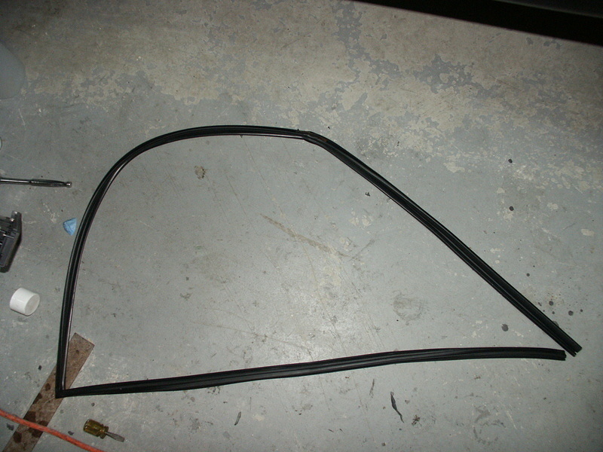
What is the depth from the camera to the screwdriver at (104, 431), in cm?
95.4
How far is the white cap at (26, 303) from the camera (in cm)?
100.9
